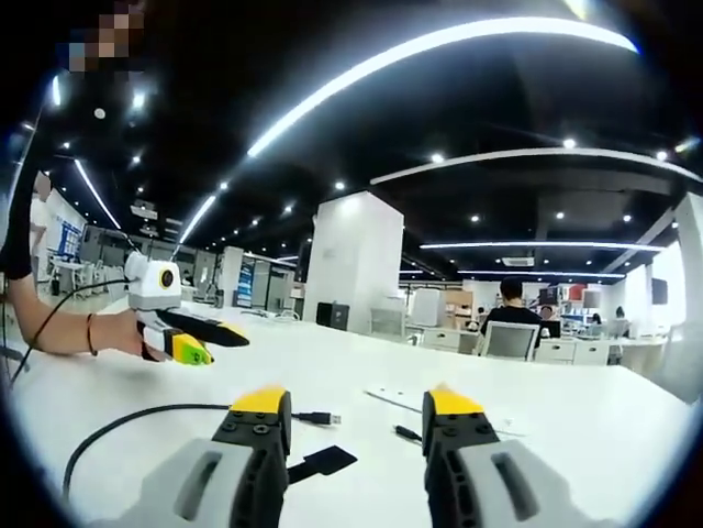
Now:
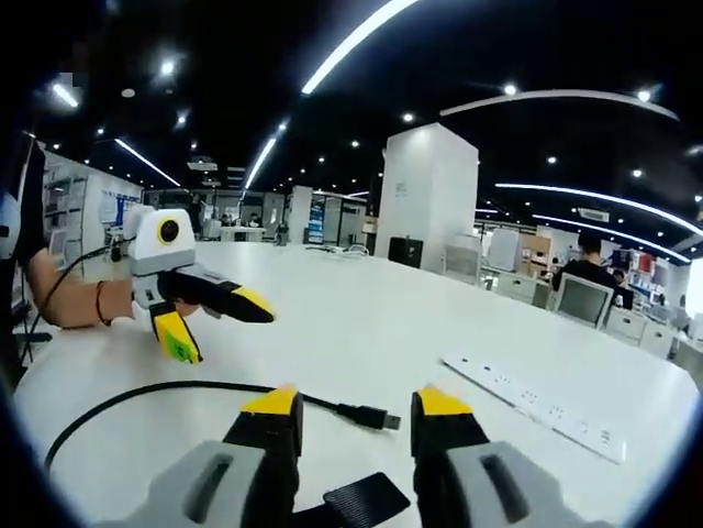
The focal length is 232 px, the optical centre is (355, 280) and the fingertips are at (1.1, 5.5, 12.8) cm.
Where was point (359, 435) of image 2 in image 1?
[316, 429]
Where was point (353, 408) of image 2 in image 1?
[308, 414]
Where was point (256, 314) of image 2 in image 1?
[236, 340]
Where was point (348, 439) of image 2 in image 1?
[310, 432]
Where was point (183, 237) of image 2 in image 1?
[175, 285]
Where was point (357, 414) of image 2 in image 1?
[311, 417]
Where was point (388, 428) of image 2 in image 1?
[334, 423]
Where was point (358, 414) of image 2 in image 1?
[312, 417]
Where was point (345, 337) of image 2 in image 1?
[293, 379]
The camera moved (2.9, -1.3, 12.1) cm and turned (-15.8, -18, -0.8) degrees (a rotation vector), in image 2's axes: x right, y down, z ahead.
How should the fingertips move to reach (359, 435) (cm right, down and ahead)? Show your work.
Match in image 1: (316, 429)
Lens distortion: too large to triangulate
Depth ~ 15.0 cm
Right of the camera ~ 0.4 cm
Down from the camera ~ 11.9 cm
Offset = (right, down, depth) - fingertips = (0.4, 11.9, 15.0) - (1.1, 5.5, 12.8) = (-0.7, 6.4, 2.2) cm
Between the fingers? no
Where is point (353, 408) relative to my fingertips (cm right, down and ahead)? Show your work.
Match in image 1: (308, 414)
Lens distortion: too large to triangulate
Depth ~ 16.6 cm
Right of the camera ~ -0.2 cm
Down from the camera ~ 10.3 cm
Offset = (right, down, depth) - fingertips = (-0.2, 10.3, 16.6) - (1.1, 5.5, 12.8) = (-1.3, 4.8, 3.8) cm
Between the fingers? no
